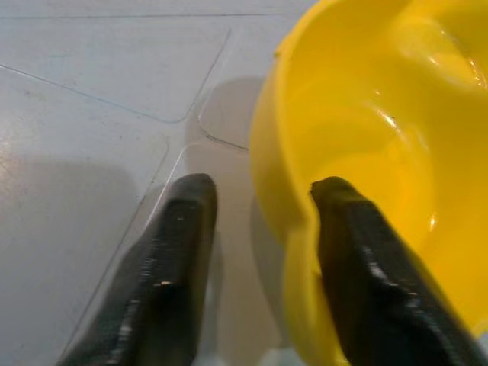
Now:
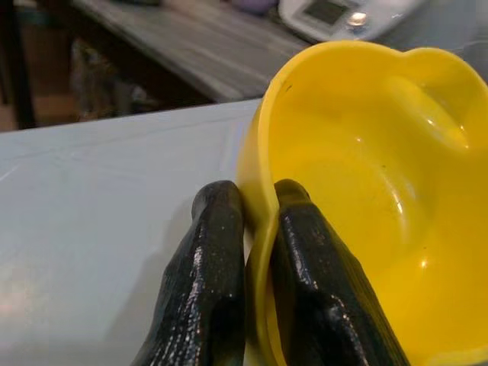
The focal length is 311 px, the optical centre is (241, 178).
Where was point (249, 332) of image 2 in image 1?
on the gripper
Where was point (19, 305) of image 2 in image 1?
out of view
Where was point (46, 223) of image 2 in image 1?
out of view
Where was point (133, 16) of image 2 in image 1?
out of view
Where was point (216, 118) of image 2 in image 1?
[211, 10]
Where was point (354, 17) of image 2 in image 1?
out of view
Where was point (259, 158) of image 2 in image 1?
moved
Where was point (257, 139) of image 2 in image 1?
moved
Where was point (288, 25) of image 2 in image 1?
out of view
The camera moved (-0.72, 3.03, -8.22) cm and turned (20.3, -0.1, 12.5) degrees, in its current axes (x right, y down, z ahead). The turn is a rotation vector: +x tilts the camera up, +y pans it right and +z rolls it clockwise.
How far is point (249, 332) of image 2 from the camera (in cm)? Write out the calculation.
In image 1: it moves with the camera, so can't triangulate
Depth by eye: about 6.9 cm
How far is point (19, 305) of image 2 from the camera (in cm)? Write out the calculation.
In image 1: out of view, so can't triangulate
Depth by eye: about 11.2 cm
